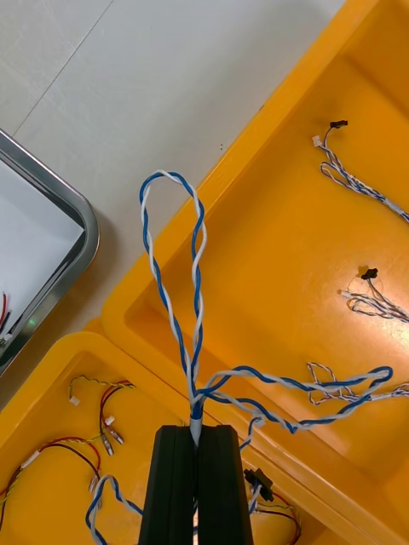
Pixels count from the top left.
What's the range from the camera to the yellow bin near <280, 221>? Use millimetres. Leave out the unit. 292
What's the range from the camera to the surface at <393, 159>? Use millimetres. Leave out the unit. 285
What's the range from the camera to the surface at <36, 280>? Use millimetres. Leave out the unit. 293
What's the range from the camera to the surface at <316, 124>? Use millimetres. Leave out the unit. 281
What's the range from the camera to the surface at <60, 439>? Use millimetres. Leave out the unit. 312
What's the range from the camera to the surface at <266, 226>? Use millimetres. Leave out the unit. 292
